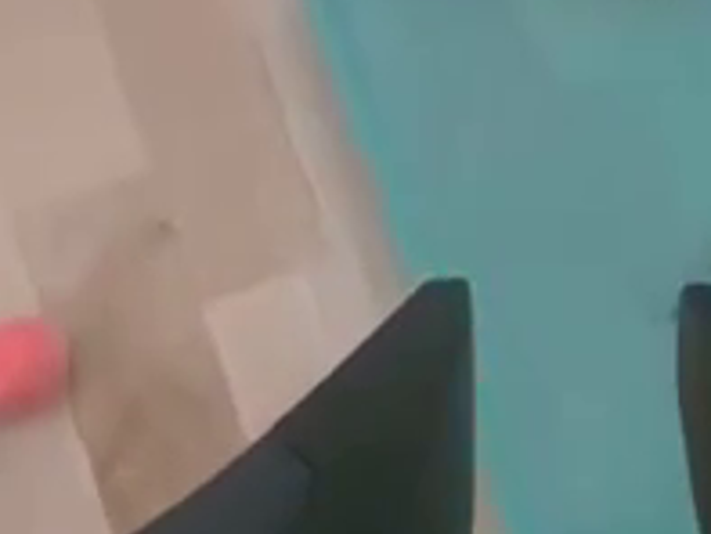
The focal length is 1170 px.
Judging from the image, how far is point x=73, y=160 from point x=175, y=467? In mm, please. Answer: About 105mm
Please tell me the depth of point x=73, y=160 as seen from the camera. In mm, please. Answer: About 393mm
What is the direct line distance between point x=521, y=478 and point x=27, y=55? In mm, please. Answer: About 215mm
